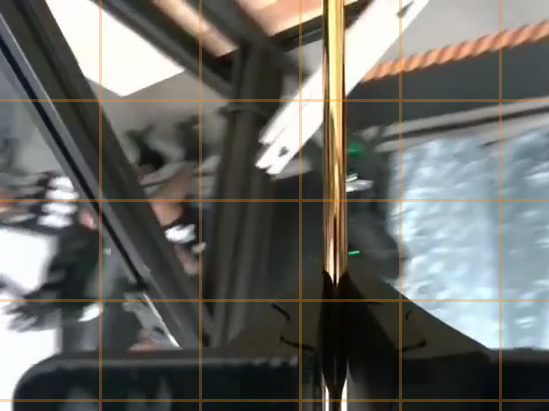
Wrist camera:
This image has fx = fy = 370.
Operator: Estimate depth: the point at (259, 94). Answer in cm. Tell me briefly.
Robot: Around 25 centimetres.
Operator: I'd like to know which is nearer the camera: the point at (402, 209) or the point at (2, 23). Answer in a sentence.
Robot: The point at (2, 23) is closer to the camera.
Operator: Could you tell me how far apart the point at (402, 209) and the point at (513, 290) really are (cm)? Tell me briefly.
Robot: About 66 centimetres apart.
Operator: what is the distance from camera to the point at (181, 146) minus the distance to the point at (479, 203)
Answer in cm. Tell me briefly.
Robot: By about 45 centimetres.
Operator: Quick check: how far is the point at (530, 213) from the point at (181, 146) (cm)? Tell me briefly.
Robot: Somewhere around 183 centimetres.
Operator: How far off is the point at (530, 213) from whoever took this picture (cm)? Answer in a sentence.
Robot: The depth is 158 centimetres.
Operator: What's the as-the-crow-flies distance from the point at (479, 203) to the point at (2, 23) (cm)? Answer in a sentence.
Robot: The distance is about 192 centimetres.
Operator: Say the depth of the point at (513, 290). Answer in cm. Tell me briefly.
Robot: Roughly 152 centimetres from the viewpoint.
